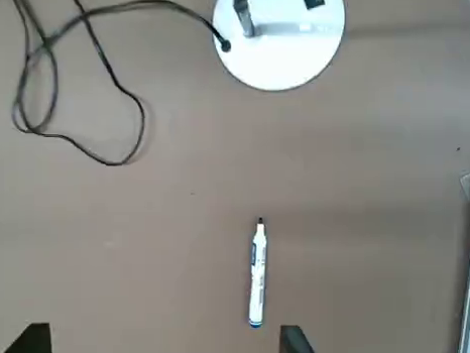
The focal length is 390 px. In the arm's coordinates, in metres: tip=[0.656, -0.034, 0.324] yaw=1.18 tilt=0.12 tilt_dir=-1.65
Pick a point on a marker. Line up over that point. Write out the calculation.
Marker: pixel (256, 274)
Spot straight below the gripper: (215, 203)
Gap right in the image ~ 0.051 m
Gap up in the image ~ -0.084 m
Image right, in the arm's axes = (cos(yaw), sin(yaw)) = (cos(1.18), sin(1.18)) = (0.381, 0.925)
Image up, in the arm's axes = (-sin(yaw), cos(yaw)) = (-0.925, 0.381)
Move = gap right * image right + gap up * image up = 0.051 * (0.381, 0.925) + (-0.084) * (-0.925, 0.381) = (0.097, 0.015) m
Goal = tip + move = (0.656, -0.034) + (0.097, 0.015) = (0.753, -0.019) m
Distance to move = sqrt(0.097**2 + 0.015**2) = 0.098 m
Lined up to begin with (within 0.02 m)? 0.098 >= 0.02, so no
